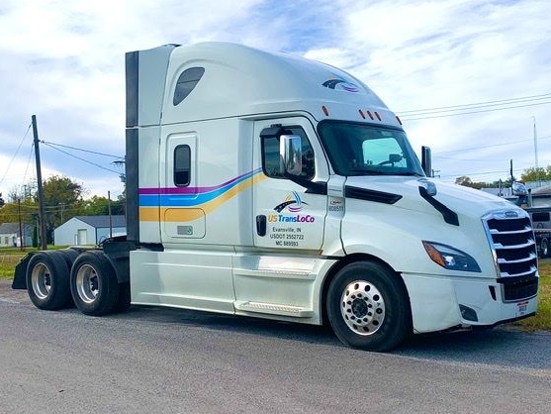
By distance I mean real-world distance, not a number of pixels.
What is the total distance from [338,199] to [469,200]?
58.1 inches

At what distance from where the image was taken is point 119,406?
5806mm

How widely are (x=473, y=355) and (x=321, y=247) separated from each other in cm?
207

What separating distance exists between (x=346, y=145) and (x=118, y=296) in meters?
4.56

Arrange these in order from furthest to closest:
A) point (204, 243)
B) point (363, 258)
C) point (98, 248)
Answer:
point (98, 248) > point (204, 243) > point (363, 258)

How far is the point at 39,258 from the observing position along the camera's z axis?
39.8ft

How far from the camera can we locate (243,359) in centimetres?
759

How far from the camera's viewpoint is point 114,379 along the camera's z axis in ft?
22.0

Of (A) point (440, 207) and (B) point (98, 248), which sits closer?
(A) point (440, 207)

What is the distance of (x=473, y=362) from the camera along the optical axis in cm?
724

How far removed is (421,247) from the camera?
7.50 metres

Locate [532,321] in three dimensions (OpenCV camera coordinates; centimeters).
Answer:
(338, 150, 920)

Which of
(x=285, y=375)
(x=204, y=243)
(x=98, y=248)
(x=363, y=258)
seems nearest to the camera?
(x=285, y=375)

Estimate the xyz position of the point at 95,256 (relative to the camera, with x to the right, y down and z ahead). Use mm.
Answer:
(-2812, 765, 10955)

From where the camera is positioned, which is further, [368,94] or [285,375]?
[368,94]

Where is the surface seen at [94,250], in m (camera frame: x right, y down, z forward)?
(-2.92, 0.69, 11.32)

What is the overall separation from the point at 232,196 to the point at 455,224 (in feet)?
9.72

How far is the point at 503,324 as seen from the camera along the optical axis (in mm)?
8443

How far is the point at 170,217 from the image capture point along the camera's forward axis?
9884 mm

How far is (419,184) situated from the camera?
26.5 feet

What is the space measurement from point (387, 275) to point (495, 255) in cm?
117

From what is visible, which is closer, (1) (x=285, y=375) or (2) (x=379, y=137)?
(1) (x=285, y=375)

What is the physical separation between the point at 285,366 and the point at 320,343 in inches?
52.5
